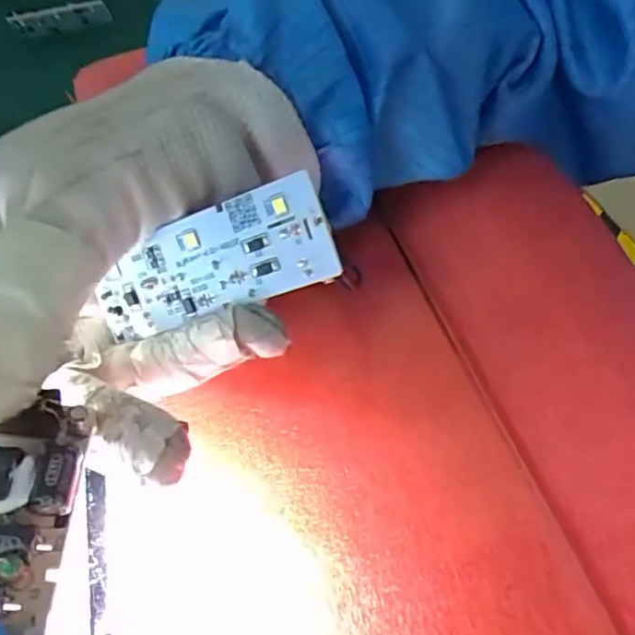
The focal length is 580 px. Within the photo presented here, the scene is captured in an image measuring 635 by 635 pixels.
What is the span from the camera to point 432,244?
0.701 feet

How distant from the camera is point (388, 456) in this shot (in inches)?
6.48

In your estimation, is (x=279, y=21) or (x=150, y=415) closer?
(x=150, y=415)

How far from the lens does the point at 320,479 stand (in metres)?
0.163

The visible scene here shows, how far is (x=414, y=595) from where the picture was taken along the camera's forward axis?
5.55 inches

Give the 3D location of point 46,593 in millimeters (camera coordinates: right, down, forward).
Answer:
(-48, 49, 103)

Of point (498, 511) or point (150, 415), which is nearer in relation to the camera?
point (150, 415)

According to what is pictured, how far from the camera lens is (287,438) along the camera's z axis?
0.565 feet

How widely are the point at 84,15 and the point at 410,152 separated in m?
0.314

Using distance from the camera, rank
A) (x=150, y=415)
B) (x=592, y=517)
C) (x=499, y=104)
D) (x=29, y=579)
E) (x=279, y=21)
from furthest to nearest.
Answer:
(x=499, y=104) > (x=279, y=21) > (x=592, y=517) > (x=150, y=415) > (x=29, y=579)

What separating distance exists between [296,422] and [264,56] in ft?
0.354

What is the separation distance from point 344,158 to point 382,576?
11.8cm

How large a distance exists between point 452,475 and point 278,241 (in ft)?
0.264

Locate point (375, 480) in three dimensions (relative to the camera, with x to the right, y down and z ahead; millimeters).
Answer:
(16, 45, 161)

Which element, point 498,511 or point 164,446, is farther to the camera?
point 498,511

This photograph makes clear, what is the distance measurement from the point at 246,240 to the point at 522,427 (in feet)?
0.313

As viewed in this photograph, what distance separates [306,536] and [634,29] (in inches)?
8.44

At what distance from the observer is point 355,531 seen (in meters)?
0.152

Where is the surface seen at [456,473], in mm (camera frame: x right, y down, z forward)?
(38, 43, 159)

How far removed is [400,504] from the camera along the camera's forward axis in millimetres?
156

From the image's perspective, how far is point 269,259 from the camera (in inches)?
5.29

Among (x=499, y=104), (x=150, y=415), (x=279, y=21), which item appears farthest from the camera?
(x=499, y=104)

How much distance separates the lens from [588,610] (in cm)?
13.5
